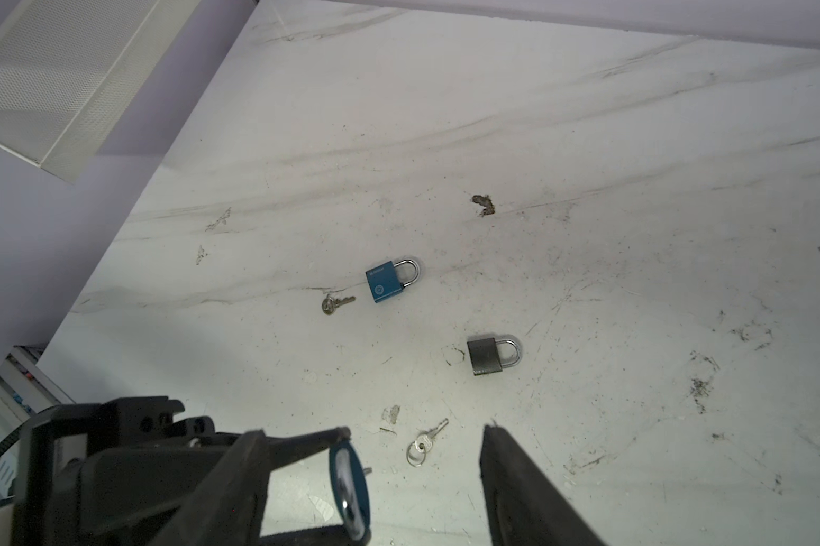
Which side of the key at (x=331, y=303), right or left in the camera view, faces away from the padlock at (x=483, y=349)? Left.
If the image were flipped so that left becomes right, which side of the key at (x=331, y=303) would the padlock at (x=483, y=349) be on, left or right? Left.
